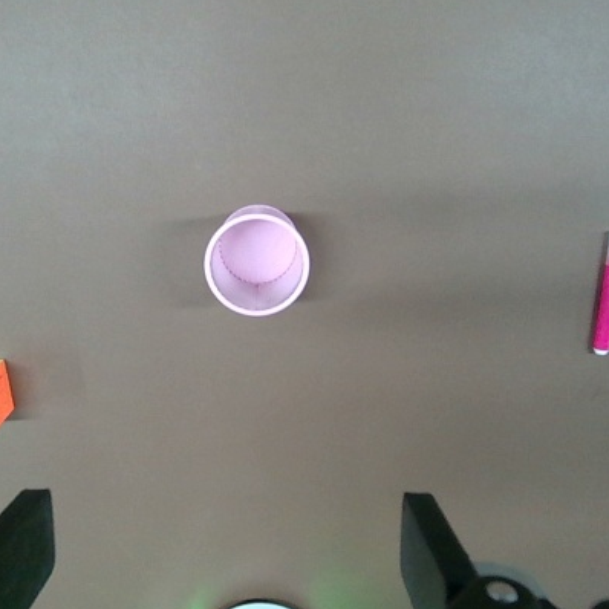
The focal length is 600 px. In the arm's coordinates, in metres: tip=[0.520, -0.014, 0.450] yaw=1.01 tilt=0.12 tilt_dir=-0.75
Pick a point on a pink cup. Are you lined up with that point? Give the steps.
Pink cup: pixel (257, 262)
Spot straight below the gripper: (263, 278)
Error right in the image ~ -0.006 m
Error up in the image ~ 0.017 m
Image right, in the arm's axes = (cos(yaw), sin(yaw)) = (cos(1.01), sin(1.01)) = (0.532, 0.847)
Image up, in the arm's axes = (-sin(yaw), cos(yaw)) = (-0.847, 0.532)
Move = error right * image right + error up * image up = -0.006 * (0.532, 0.847) + 0.017 * (-0.847, 0.532) = (-0.018, 0.004) m
Target = tip + move = (0.520, -0.014) + (-0.018, 0.004) = (0.502, -0.010) m
Length of the move = sqrt((-0.018)**2 + 0.004**2) = 0.018 m
Lined up (within 0.02 m)? 0.018 < 0.02, so yes
